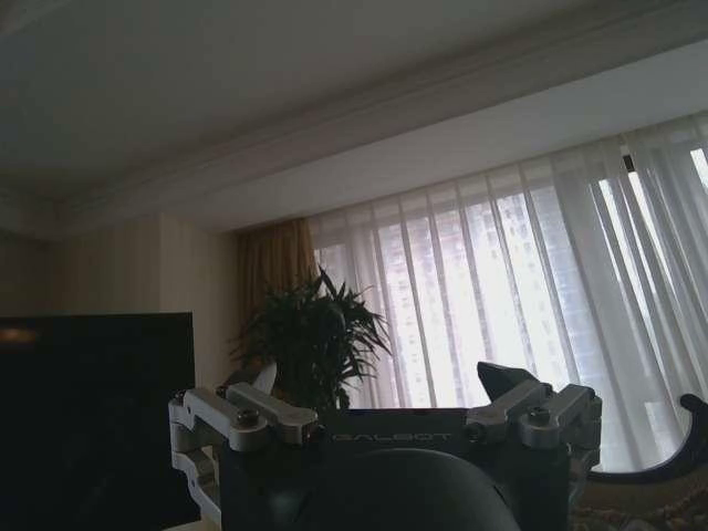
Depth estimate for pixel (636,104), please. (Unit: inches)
That's 79.6 inches.
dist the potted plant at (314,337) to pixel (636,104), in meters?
Close to 1.843 meters.
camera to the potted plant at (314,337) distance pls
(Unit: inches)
The depth is 76.2 inches.
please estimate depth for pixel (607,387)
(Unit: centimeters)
Pixel (607,387) sits about 225.1 centimeters away.
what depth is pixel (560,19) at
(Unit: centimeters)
Maybe 173.2 centimeters.
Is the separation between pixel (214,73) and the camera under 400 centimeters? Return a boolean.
true
